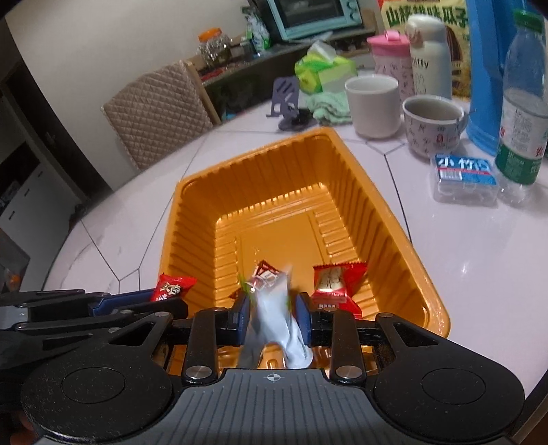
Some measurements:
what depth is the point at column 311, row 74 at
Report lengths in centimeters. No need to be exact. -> It's about 47 cm away.
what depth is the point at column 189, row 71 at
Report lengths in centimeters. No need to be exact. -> It's about 81 cm away.
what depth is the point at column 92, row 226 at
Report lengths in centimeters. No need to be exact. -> It's about 51 cm away.
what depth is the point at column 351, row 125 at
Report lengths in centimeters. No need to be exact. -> It's about 41 cm away.
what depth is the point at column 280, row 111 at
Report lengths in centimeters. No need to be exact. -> It's about 43 cm away.
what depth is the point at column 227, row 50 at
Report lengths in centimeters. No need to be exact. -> It's about 93 cm away.
